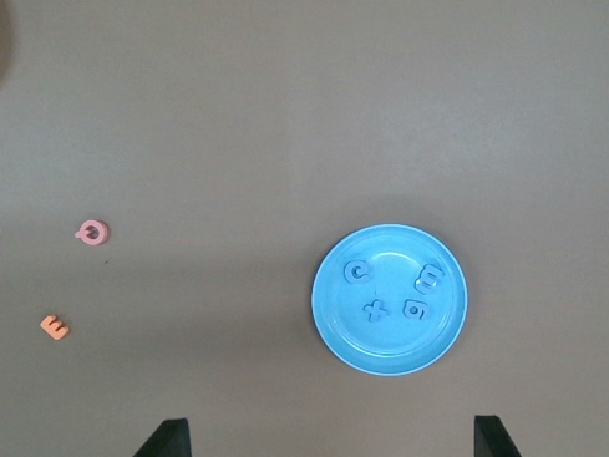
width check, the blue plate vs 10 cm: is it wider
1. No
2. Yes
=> 2
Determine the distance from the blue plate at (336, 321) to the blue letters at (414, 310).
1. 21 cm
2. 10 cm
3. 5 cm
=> 2
